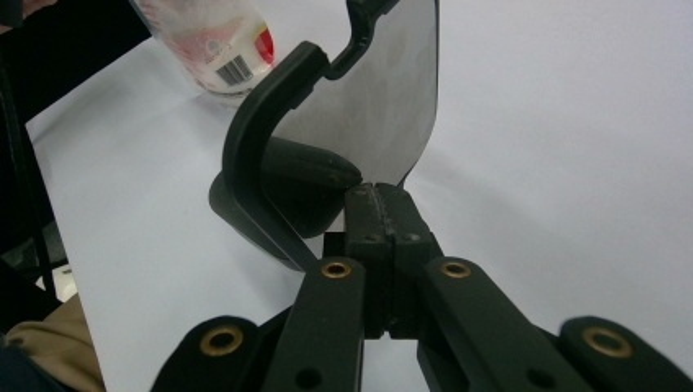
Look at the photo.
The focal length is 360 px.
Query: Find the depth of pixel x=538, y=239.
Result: 7.5 in
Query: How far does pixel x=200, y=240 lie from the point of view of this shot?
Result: 10.5 in
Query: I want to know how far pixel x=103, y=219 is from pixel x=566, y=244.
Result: 14.0 in
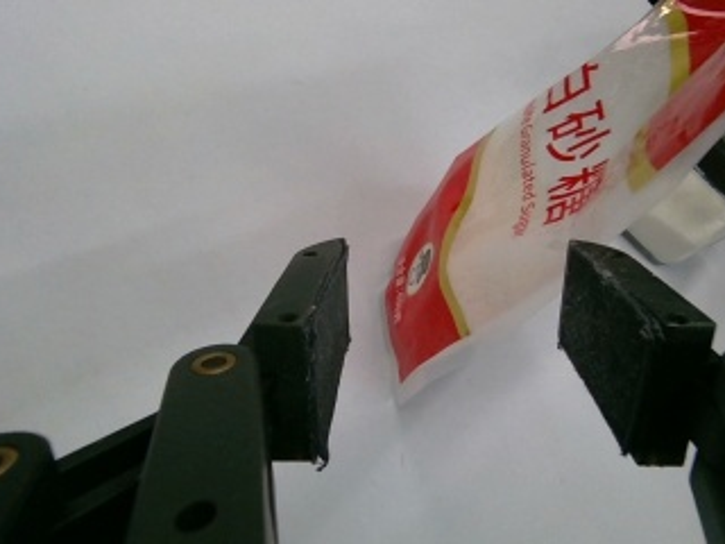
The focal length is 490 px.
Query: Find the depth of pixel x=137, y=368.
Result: 7.1 in
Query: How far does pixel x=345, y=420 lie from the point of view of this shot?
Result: 7.7 in
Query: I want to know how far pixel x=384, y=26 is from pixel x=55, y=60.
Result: 7.5 in
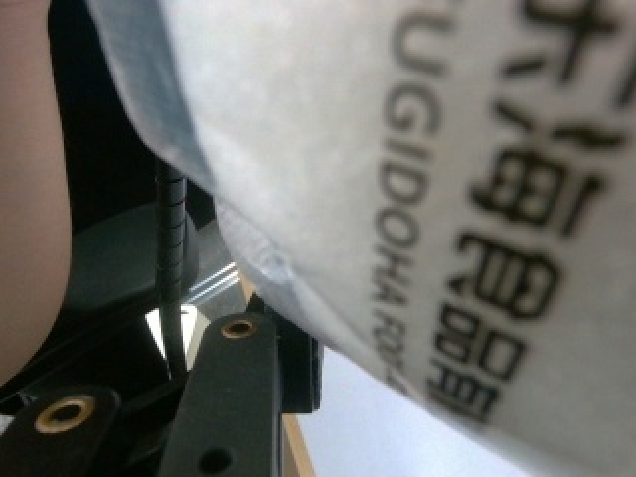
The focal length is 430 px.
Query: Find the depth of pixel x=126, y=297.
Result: 9.7 in
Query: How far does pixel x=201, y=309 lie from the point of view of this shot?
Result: 50.0 in
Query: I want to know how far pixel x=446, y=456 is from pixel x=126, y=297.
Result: 7.3 in
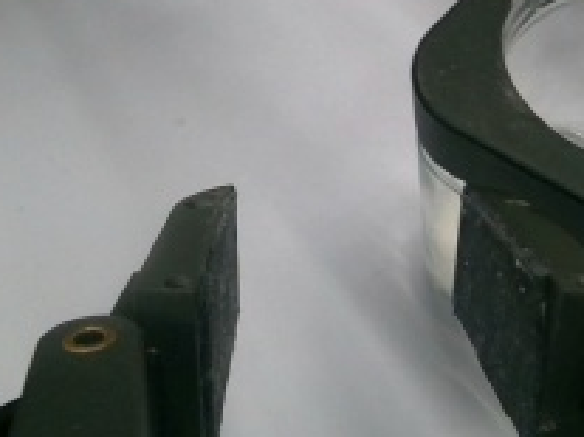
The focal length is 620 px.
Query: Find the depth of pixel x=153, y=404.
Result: 2.7 in
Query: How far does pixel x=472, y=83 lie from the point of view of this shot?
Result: 4.1 in
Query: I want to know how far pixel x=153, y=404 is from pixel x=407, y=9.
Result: 7.9 in
